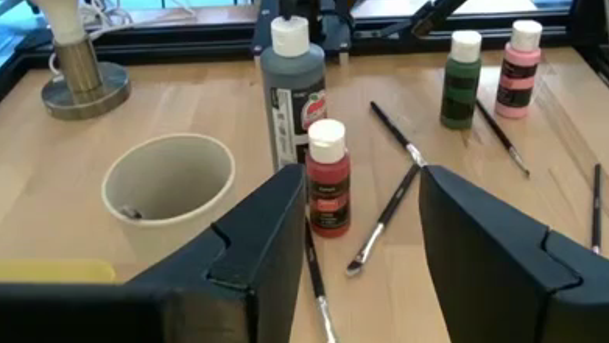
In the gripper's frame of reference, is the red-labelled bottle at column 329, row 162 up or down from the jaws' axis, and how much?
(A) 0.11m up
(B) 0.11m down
B
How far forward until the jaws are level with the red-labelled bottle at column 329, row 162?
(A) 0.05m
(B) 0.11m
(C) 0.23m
C
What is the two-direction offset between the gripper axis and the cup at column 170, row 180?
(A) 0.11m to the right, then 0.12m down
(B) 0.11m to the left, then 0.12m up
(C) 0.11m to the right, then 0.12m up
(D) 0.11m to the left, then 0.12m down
D
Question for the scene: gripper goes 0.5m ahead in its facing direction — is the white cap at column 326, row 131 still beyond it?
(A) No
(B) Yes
A
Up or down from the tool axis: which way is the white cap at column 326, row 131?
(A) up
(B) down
B
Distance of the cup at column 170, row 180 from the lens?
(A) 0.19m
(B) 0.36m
B
